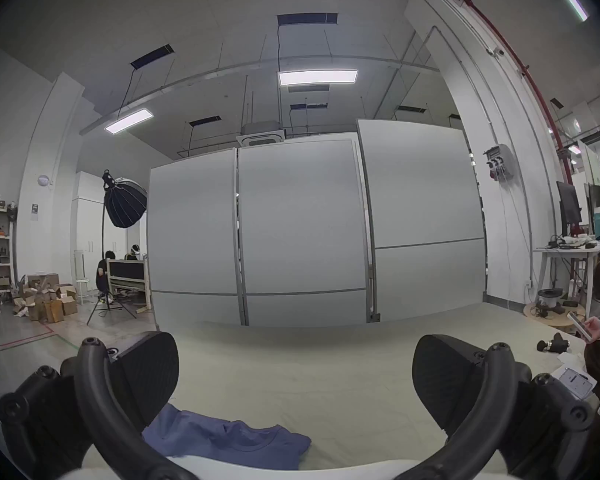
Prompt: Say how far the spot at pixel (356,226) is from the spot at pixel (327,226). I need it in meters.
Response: That's roughly 0.219 meters.

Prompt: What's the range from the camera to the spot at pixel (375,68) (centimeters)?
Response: Depth: 426.3 centimeters.

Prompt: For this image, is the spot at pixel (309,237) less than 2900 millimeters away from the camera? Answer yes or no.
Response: yes

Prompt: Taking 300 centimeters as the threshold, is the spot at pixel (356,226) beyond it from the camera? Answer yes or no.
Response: no

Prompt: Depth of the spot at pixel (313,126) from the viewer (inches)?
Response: Approximately 281.7 inches.

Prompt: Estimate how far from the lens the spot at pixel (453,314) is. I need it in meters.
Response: I'd estimate 1.010 meters.

